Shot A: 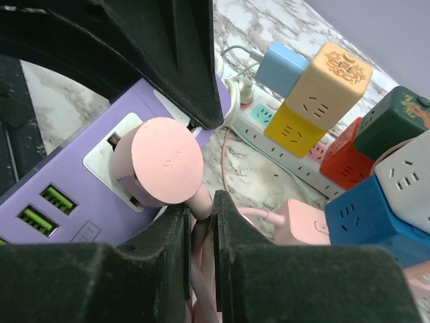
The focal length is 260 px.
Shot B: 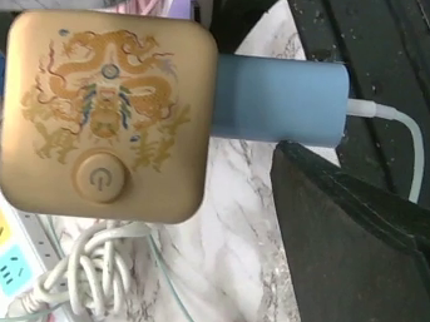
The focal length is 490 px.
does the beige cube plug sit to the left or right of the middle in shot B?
Left
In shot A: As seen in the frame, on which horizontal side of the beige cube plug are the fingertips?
Left
